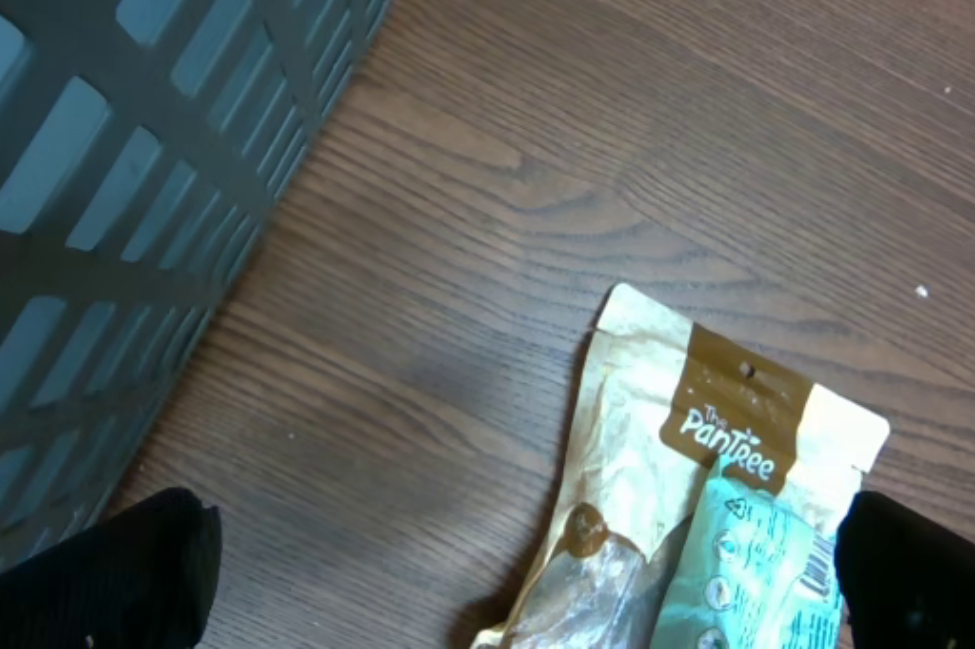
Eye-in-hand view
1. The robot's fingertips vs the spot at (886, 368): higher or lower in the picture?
lower
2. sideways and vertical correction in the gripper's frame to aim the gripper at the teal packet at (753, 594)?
100mm to the right, 142mm down
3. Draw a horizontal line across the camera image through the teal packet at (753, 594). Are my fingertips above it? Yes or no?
yes
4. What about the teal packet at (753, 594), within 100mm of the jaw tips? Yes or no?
no
